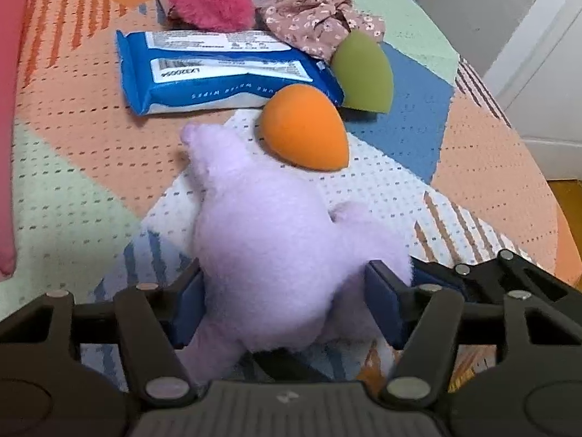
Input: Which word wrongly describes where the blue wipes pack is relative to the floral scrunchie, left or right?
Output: Right
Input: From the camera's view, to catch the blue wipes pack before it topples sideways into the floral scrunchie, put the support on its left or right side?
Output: Right
